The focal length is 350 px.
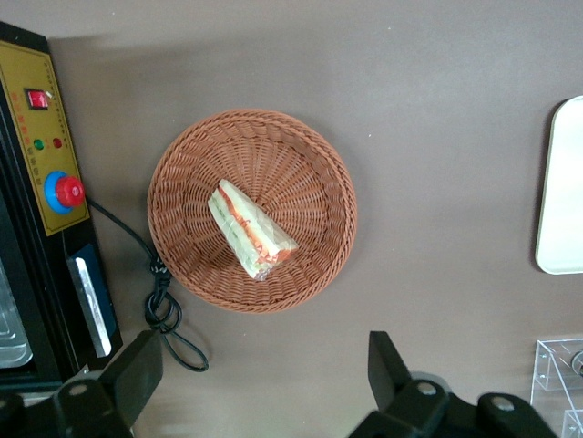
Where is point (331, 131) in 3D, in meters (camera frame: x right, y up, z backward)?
(0.053, 0.132, -0.508)

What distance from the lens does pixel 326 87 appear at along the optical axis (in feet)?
1.612

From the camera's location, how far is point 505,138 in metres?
0.505

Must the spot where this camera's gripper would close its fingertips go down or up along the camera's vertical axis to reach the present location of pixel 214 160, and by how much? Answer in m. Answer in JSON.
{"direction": "up", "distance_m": 0.144}

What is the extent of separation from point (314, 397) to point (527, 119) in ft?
1.858

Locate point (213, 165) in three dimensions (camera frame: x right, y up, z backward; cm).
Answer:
(-11.6, 8.4, -51.2)

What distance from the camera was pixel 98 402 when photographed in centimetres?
10.0

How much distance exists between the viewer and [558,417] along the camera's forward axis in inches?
25.06

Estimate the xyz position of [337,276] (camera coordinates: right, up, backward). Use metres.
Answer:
(0.070, -0.086, -0.571)

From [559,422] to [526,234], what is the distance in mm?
377

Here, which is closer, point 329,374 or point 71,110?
point 71,110

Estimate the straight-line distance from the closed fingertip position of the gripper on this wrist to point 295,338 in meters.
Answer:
0.465

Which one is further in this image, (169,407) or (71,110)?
(169,407)

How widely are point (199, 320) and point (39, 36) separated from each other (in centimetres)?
47.0

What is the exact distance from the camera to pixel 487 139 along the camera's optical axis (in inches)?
19.92

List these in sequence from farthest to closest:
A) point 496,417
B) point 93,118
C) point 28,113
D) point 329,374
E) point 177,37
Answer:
point 329,374
point 93,118
point 177,37
point 28,113
point 496,417

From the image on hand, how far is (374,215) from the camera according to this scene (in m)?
0.541

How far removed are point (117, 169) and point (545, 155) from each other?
632 millimetres

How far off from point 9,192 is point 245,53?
0.336 meters

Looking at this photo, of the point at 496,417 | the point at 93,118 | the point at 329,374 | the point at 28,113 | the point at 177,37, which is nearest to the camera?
the point at 496,417

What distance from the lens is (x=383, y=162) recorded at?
51.9 cm

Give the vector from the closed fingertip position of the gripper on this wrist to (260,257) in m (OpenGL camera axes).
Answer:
(-0.029, 0.011, -0.268)

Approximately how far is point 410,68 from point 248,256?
0.336m

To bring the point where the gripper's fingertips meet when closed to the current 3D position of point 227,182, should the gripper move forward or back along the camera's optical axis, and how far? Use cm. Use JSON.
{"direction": "forward", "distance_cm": 32.9}

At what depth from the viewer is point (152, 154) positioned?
523mm

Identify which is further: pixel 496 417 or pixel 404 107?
pixel 404 107

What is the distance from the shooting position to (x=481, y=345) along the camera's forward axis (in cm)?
60.0
